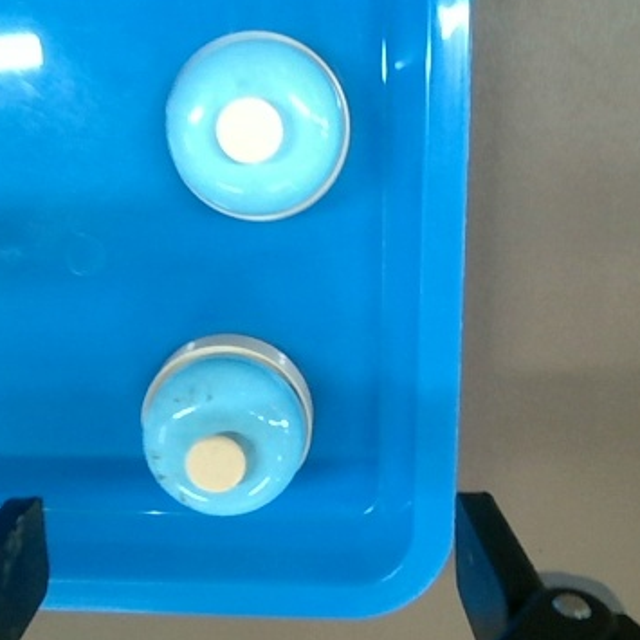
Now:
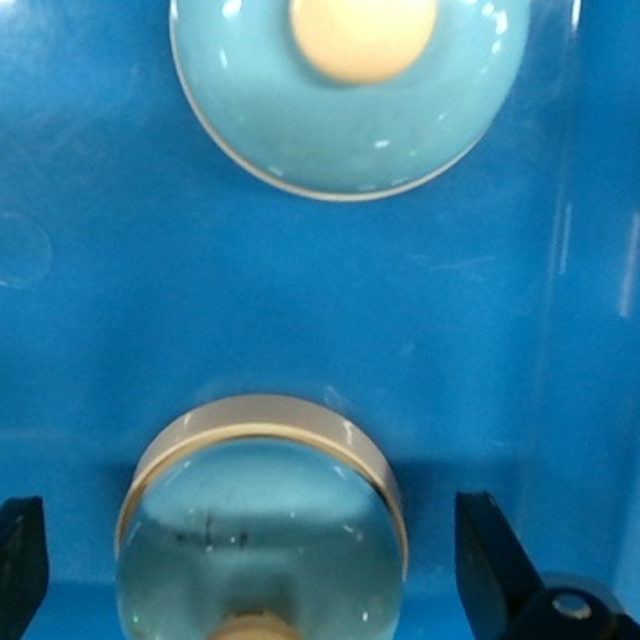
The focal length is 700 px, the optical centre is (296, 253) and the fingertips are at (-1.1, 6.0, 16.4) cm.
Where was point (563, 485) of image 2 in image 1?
[396, 385]
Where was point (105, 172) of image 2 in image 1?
[135, 208]
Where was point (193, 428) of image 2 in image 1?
[189, 351]
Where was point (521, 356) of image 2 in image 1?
[372, 311]
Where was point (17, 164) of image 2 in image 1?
[86, 206]
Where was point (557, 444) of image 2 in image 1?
[393, 363]
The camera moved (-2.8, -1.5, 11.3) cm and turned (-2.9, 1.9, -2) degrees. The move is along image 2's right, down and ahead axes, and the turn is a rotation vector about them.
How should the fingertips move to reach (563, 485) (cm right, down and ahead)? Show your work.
Match in image 1: (396, 385)
Lens distortion: small
Corrected for the turn = (396, 385) rotated by (2.9, -1.9, 2) degrees = (368, 351)
Disparity in x = 368 - 563 = -195 px
Pixels from centre = 368 - 296 = 72 px
Depth = (focal length · move right - pixels from centre · move ahead) / disparity = (700 · (-2.8) - 72 · 11.3) / (-195) = (-1960 - 813.6) / (-195) = -2773.6 / (-195) = 14.2 cm
Right of the camera = (x - centre x) · depth / focal length = (563 - 296) · 14.2 / 700 = 5.4 cm
Down from the camera = (y - centre y) · depth / focal length = (485 - 253) · 14.2 / 700 = 4.7 cm
Offset = (right, down, depth) - fingertips = (5.4, 4.7, 14.2) - (-1.1, 6.0, 16.4) = (6.5, -1.3, -2.2) cm
Would the fingertips close on that exact spot? no
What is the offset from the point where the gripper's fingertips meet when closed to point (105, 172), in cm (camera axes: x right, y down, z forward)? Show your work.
Match in image 1: (135, 208)
Lens distortion: small
Corrected for the turn = (135, 208) rotated by (2.9, -1.9, 2) degrees = (112, 166)
Disparity in x = 112 - 105 = 7 px, too small to triangulate
Estimated depth ≈ 14.4 cm
Right of the camera = (x - centre x) · depth / focal length = (105 - 296) · 14.4 / 700 = -3.9 cm
Down from the camera = (y - centre y) · depth / focal length = (172 - 253) · 14.4 / 700 = -1.7 cm
Offset = (right, down, depth) - fingertips = (-3.9, -1.7, 14.4) - (-1.1, 6.0, 16.4) = (-2.8, -7.7, -2.0) cm
Would the fingertips close on that exact spot? no
